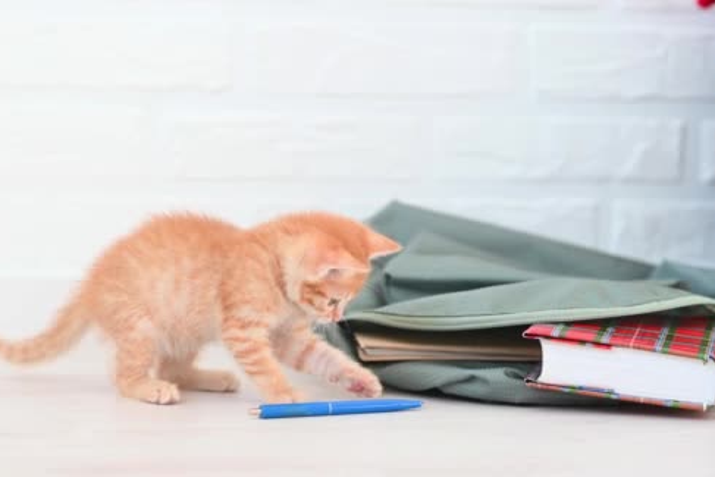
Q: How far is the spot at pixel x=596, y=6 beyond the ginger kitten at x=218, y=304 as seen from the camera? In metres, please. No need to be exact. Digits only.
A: 0.4
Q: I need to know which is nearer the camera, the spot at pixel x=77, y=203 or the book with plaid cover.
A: book with plaid cover
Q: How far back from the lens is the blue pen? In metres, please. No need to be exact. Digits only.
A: 1.5
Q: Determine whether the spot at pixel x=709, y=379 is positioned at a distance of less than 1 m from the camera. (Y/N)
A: N
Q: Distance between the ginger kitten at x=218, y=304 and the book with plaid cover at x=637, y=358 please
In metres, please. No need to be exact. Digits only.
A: 0.3
